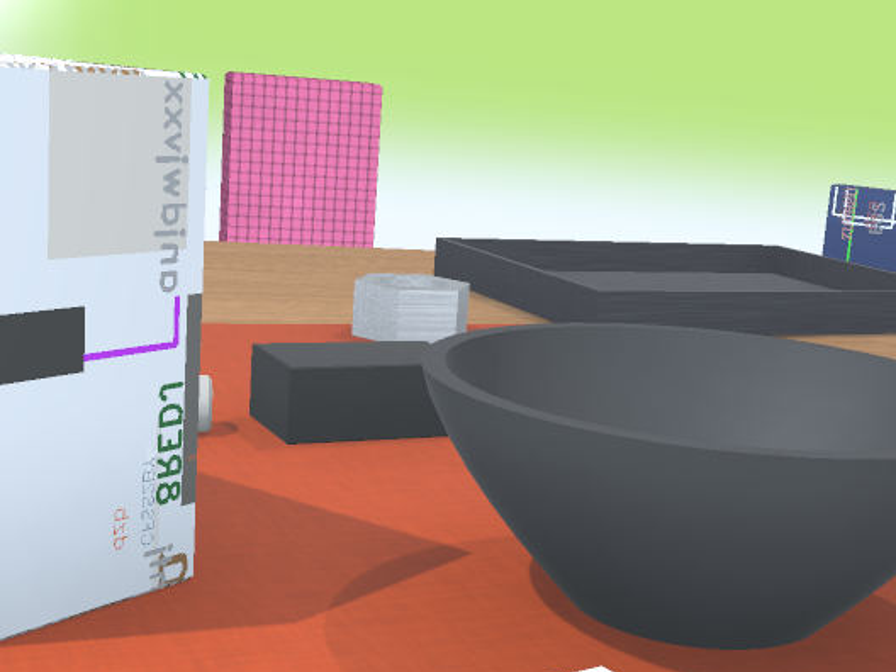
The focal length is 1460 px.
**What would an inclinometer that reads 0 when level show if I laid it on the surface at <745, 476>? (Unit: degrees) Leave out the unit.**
72

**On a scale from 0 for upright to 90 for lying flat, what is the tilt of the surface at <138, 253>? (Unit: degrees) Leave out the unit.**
0

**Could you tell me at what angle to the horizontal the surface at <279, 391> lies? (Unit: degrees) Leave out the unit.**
90

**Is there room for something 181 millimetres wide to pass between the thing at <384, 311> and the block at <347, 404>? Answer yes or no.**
no

